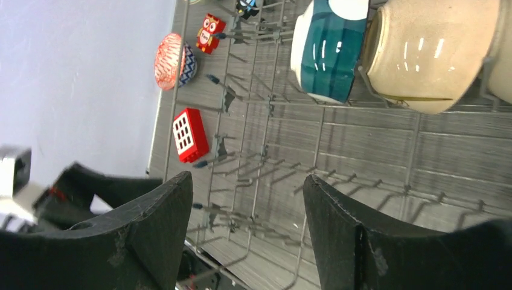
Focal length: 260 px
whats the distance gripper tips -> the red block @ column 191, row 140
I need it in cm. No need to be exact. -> 40 centimeters
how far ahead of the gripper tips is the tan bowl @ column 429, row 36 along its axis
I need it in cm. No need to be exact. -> 12 centimeters
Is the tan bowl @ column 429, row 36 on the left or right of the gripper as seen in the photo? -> right
